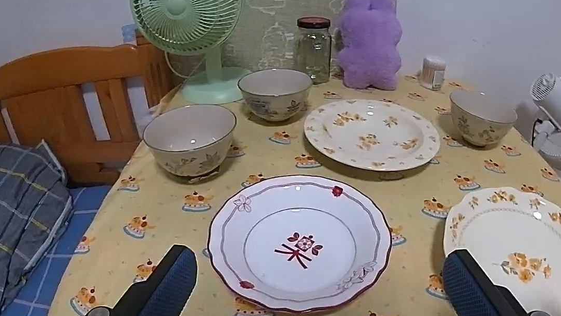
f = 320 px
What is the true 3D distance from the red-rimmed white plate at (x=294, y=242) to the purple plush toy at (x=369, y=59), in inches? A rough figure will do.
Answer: 18 inches
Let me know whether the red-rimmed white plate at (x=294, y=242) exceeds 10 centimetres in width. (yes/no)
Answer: yes
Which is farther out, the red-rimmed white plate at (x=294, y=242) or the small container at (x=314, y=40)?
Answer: The more distant is the small container.
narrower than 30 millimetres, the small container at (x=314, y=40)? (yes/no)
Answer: no
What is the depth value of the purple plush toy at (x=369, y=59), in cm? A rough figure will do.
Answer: 65 centimetres.
